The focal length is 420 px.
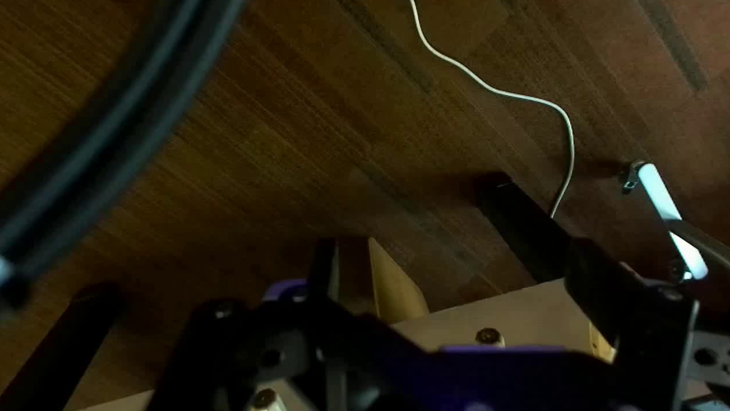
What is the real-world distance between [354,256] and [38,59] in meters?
1.024

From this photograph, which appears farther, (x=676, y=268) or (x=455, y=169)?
(x=676, y=268)

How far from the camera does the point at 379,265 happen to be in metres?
1.273

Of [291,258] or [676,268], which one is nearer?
[291,258]

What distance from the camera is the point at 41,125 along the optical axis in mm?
1156

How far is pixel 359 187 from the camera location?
1336mm

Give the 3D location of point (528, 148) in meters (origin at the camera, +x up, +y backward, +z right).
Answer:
(0.180, -1.344, 0.520)

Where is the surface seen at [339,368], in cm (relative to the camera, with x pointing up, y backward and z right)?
(-3.7, -9.6, -0.6)

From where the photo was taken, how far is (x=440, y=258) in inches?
58.45

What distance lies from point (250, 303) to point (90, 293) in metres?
0.493

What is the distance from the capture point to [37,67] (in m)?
1.094

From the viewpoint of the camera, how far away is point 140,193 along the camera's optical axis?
1.270 metres

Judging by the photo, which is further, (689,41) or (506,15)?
(689,41)

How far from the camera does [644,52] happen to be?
1.249 meters

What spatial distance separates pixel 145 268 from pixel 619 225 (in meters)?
1.637

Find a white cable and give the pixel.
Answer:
(487, 86)

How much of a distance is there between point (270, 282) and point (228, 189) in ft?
1.179

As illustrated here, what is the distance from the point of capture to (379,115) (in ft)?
4.090
